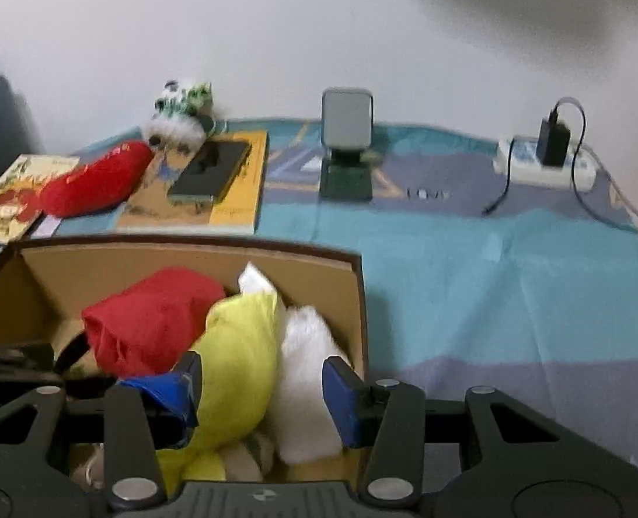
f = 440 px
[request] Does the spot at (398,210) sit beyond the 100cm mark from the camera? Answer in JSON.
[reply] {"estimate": false}
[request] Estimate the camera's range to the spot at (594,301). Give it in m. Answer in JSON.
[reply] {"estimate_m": 0.422}
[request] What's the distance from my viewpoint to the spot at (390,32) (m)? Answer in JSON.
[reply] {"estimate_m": 0.553}
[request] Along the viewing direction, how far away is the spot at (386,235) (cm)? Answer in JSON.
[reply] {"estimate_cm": 50.0}
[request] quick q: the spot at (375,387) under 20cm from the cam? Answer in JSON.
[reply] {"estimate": true}
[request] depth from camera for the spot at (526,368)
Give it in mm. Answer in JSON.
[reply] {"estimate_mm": 363}
